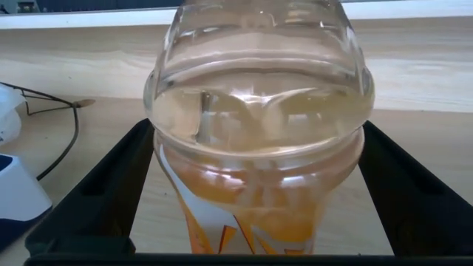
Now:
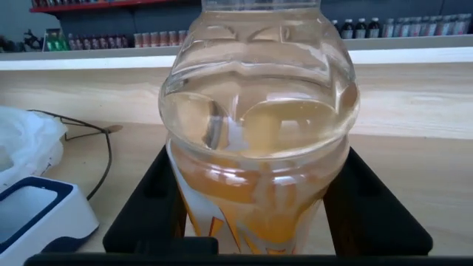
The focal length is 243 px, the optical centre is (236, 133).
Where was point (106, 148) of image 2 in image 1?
[72, 123]
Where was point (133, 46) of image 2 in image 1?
hidden
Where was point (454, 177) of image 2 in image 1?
[454, 150]
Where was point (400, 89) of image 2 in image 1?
[398, 57]
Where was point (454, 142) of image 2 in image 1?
[452, 115]
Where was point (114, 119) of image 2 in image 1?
[86, 93]
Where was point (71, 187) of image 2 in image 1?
[12, 158]
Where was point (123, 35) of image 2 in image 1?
hidden
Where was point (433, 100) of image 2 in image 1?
[433, 69]
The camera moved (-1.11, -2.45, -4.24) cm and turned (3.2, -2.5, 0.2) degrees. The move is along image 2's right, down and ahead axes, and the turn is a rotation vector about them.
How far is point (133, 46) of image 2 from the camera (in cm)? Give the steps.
In image 1: hidden, so can't triangulate
Depth by eye ≈ 206.2 cm
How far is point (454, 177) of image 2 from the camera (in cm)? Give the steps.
In image 1: (454, 150)
Lens distortion: small
Without the rotation = (454, 150) rotated by (-3.2, 2.5, -0.2) degrees = (475, 164)
Disparity in x = 475 - 454 = 21 px
Pixels from centre = 475 - 236 = 239 px
Depth = (focal length * move right - pixels from centre * move ahead) / disparity = (243 * (-1.11) - 239 * (-4.24)) / 21 = (-269.73 - (-1013.36)) / 21 = 743.63 / 21 = 35.4 cm
